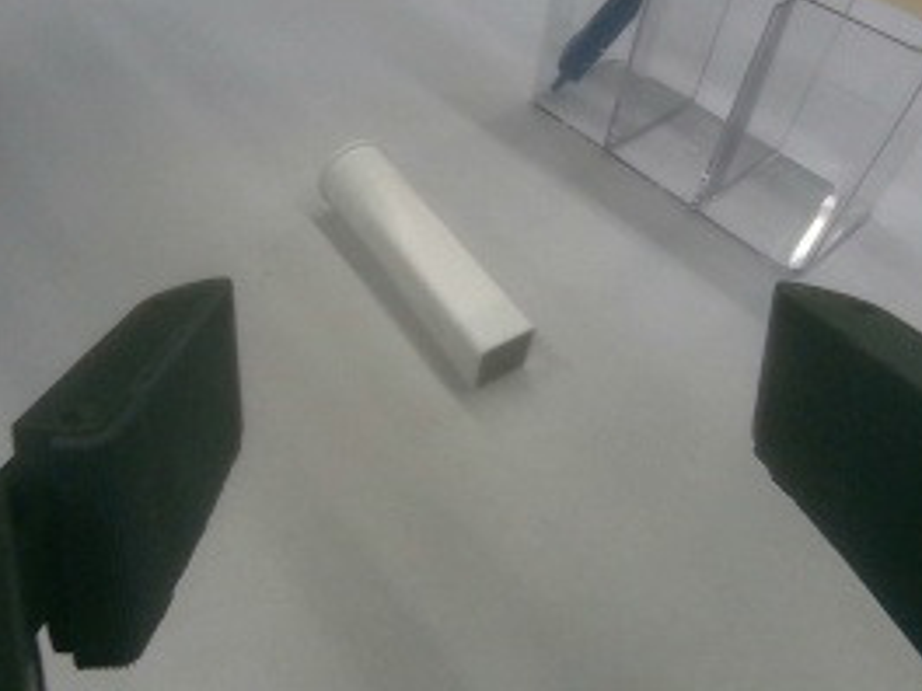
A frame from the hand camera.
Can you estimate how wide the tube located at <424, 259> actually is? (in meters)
0.022
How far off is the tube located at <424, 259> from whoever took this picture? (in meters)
0.221
